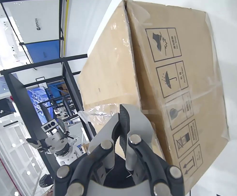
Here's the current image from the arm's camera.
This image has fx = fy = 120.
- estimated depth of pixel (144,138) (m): 0.086
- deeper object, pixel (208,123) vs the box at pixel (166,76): pixel (208,123)
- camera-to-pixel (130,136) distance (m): 0.084
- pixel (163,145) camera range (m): 0.132
